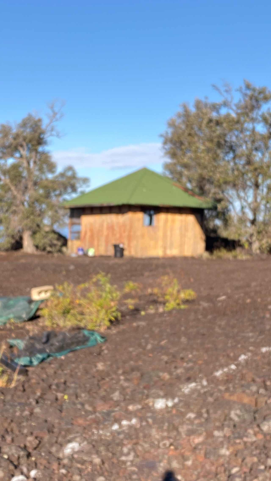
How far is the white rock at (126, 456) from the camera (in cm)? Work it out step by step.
Opposite edges: (120, 459), (134, 452)
True span ≈ 10.8 cm
Apparent span = √((134 − 120)² + (459 − 452)²) = 16 px
Focal length ≈ 510 px
Distance from the camera = focal length × true span / apparent span = 510 × 10.8 / 16 = 344.2 cm
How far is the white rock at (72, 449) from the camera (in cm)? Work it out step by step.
Opposite edges: (63, 452), (79, 445)
True span ≈ 12.9 cm
Apparent span = √((79 − 63)² + (452 − 445)²) = 17 px
Distance from the camera = focal length × true span / apparent span = 510 × 12.9 / 17 = 387.0 cm
